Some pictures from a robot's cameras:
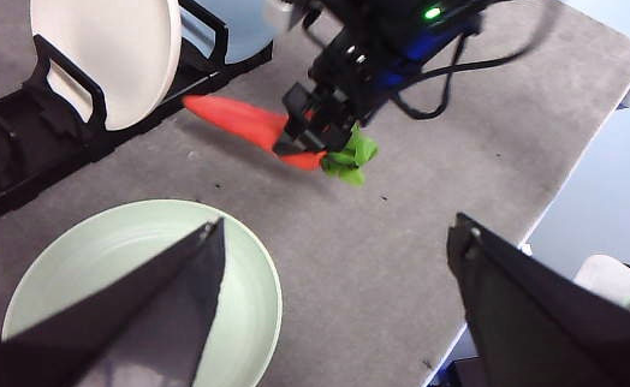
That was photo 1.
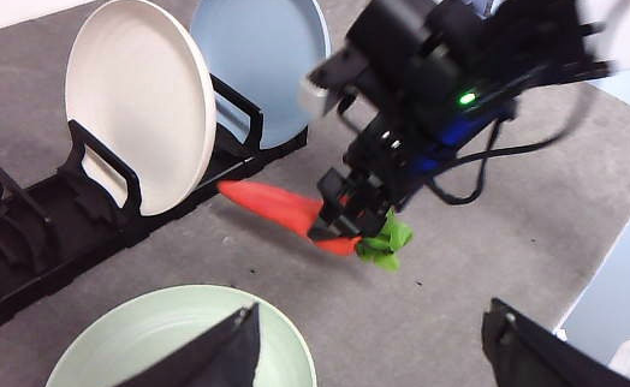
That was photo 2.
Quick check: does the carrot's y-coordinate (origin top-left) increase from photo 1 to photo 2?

Yes

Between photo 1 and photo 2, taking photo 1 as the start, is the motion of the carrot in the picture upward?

No

